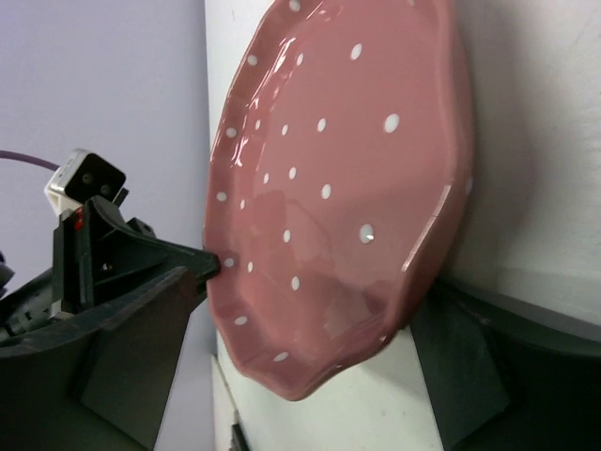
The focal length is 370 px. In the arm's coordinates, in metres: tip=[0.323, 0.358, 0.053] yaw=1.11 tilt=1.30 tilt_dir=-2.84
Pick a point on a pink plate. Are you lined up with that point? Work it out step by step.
Pink plate: at (341, 159)
Spot straight below the gripper: (346, 271)
Error right in the picture ~ -0.009 m
Error up in the picture ~ 0.047 m
Picture right, in the arm's axes = (cos(yaw), sin(yaw)) = (cos(1.11), sin(1.11)) = (0.445, 0.896)
Picture up, in the arm's axes = (-sin(yaw), cos(yaw)) = (-0.896, 0.445)
Move = error right * picture right + error up * picture up = -0.009 * (0.445, 0.896) + 0.047 * (-0.896, 0.445) = (-0.046, 0.013) m
Goal = tip + move = (0.323, 0.358) + (-0.046, 0.013) = (0.277, 0.371) m
Length of the move = sqrt((-0.046)**2 + 0.013**2) = 0.048 m
Lined up (within 0.02 m)? 0.048 >= 0.02, so no
